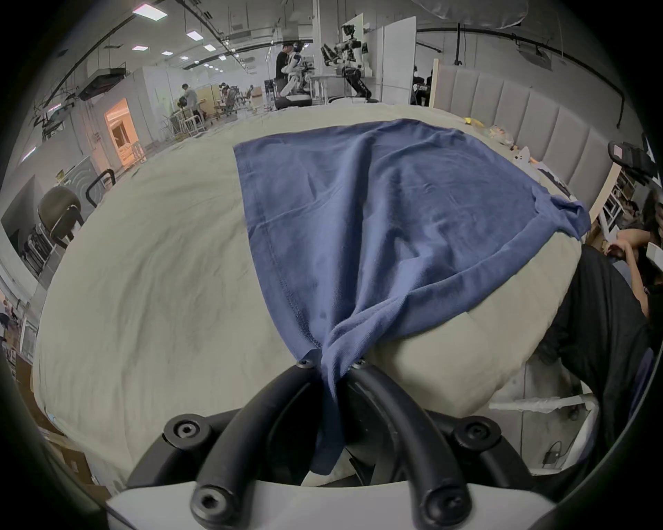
Which is more close to camera, point (446, 177) or the cloth at (375, 222)? Tell me briefly.
=> The cloth at (375, 222) is nearer the lens.
From where this photo was taken, how far away is point (195, 274)? Tell me briefly.
=> Roughly 15.3cm from the viewpoint.
Looking at this photo, is point (166, 330) or point (266, 228) farther from where the picture was taken? Tell me briefly.
=> Looks like point (266, 228).
